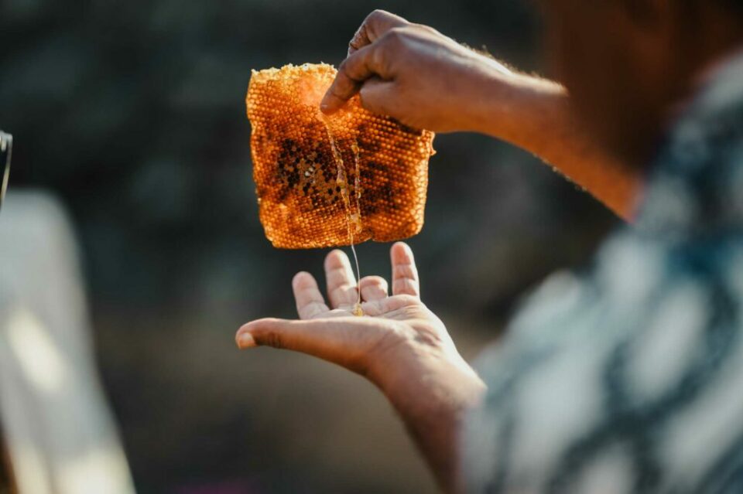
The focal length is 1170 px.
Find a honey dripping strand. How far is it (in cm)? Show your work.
Location: (347, 205)
Opposite edges: (322, 114), (362, 315)
Size in pixels = √((362 − 322)² + (315 − 114)²) = 205 px
Physical size ≈ 15.0 cm
Distance = focal length × physical size / size in pixels = 1170 × 15.0 / 205 = 85.6 cm
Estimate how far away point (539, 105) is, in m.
0.74
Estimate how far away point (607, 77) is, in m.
0.63
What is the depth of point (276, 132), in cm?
85.4
